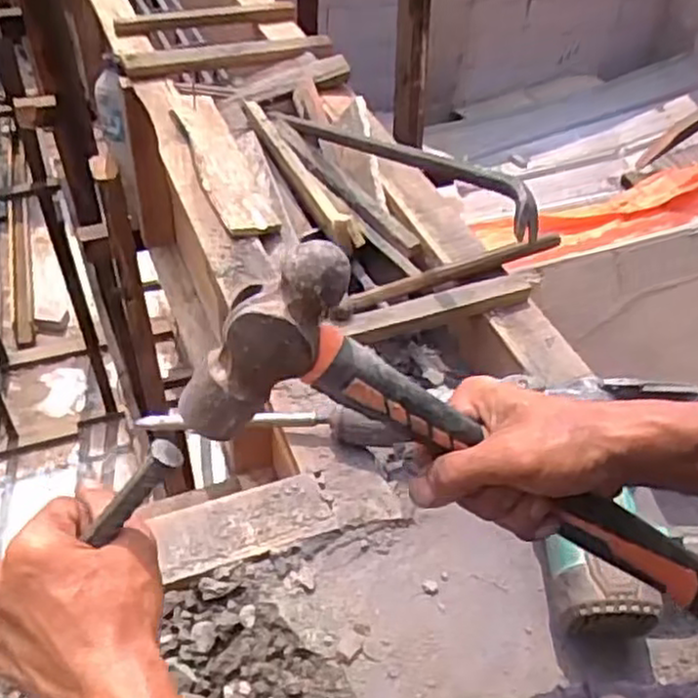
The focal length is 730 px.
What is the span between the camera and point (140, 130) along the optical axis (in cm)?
124.3

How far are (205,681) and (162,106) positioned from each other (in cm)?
83.6

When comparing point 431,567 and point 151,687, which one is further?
point 431,567

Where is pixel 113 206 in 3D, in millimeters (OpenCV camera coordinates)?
(-451, -273, 1426)

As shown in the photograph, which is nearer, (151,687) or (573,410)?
(151,687)

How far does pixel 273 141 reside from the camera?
3.378 feet

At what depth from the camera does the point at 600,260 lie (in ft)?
3.34

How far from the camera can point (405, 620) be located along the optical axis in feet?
1.95

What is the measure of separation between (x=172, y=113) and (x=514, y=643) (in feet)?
2.78

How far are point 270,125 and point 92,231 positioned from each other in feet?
1.99

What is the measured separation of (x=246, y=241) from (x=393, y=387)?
56.2cm

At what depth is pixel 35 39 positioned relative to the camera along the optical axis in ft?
5.46

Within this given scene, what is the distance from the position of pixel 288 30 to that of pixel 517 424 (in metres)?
1.08

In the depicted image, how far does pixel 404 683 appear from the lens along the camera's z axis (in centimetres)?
55.6

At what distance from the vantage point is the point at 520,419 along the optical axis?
388 mm

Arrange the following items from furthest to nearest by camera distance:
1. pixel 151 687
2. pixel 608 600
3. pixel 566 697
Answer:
pixel 608 600 > pixel 566 697 > pixel 151 687

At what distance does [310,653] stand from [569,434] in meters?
0.31

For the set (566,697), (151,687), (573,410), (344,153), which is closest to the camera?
(151,687)

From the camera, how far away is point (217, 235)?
90.7 centimetres

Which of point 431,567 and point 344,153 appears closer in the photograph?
point 431,567

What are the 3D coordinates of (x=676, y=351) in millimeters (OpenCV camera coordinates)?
(499, 5, 1097)

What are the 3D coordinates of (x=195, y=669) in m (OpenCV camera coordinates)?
(-0.119, 0.249, 0.563)

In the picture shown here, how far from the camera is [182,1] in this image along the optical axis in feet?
4.86
